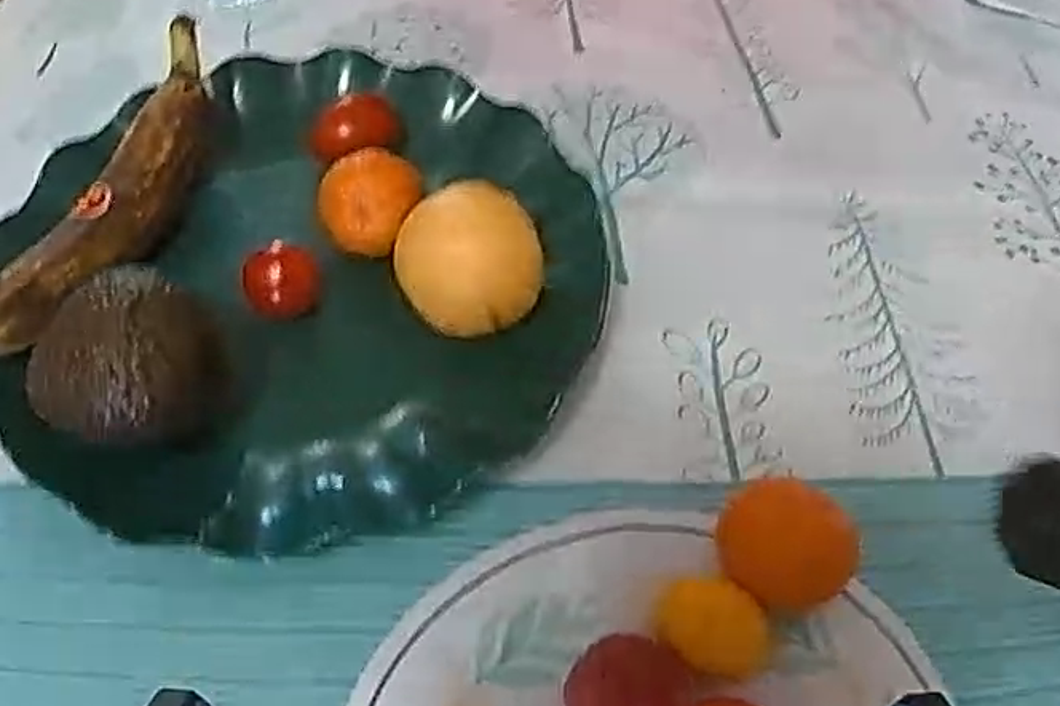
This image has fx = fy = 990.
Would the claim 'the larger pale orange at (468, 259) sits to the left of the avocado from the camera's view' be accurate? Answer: No
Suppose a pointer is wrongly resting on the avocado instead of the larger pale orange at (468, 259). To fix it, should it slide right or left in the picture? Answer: Right
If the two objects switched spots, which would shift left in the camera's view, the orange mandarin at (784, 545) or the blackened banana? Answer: The orange mandarin
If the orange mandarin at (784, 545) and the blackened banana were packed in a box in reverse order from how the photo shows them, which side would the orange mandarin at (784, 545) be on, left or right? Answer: Left
